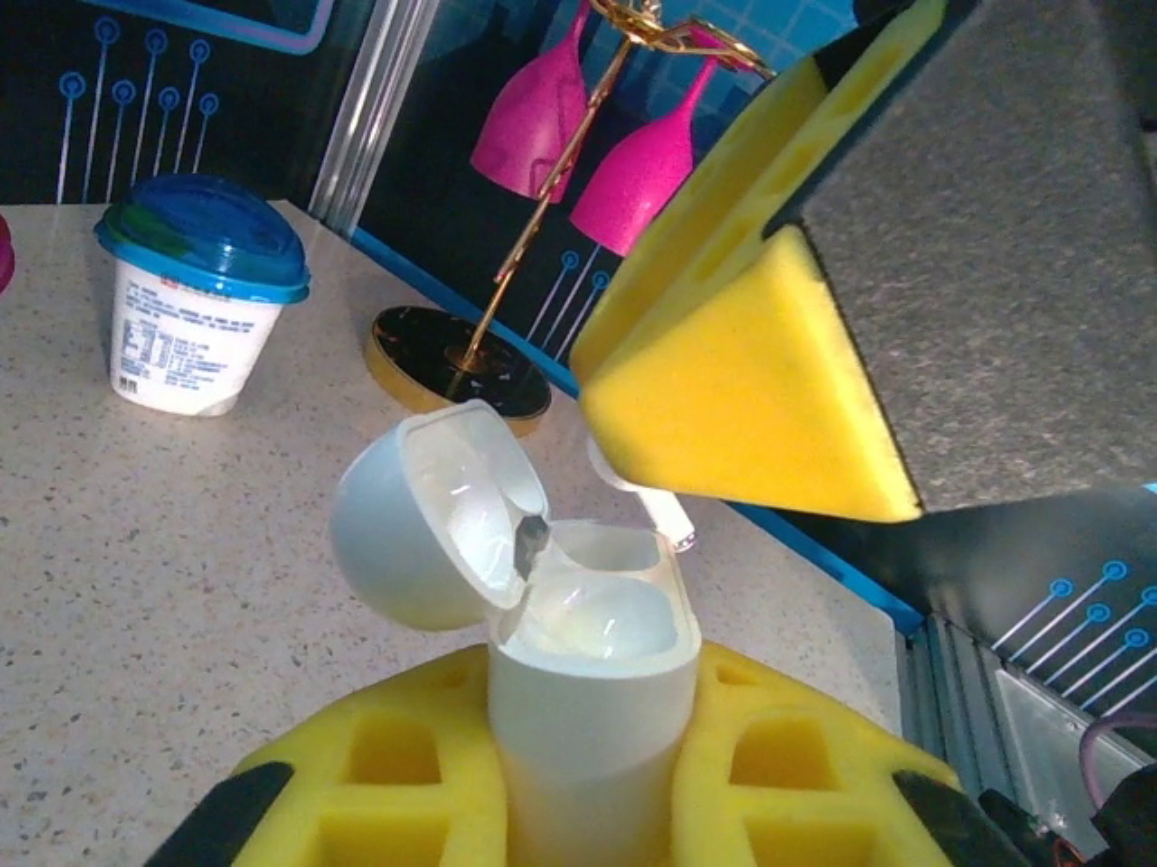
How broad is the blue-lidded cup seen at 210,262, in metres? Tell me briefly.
About 0.093 meters across.
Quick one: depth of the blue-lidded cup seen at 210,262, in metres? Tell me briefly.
Estimated at 0.341 meters.
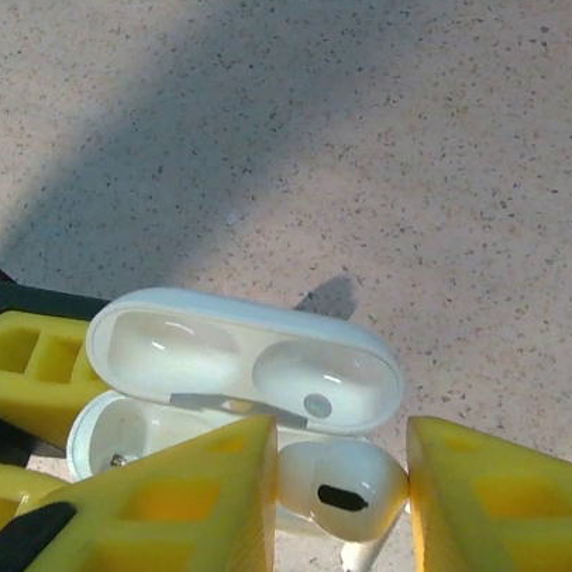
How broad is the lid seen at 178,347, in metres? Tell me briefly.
About 0.021 meters across.
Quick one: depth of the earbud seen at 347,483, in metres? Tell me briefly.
Estimated at 0.086 meters.
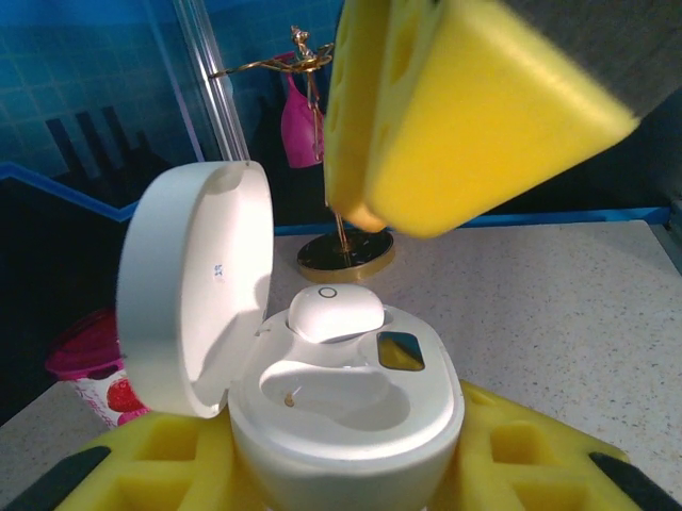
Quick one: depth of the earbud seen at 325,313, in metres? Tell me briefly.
Estimated at 0.086 meters.
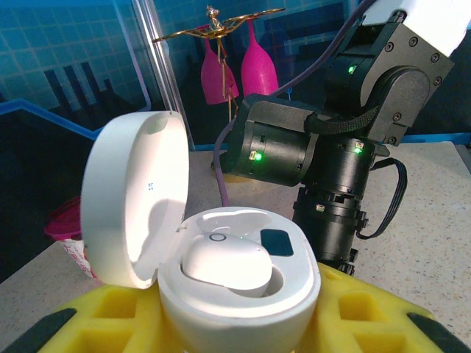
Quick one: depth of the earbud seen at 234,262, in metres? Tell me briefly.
Estimated at 0.072 meters.
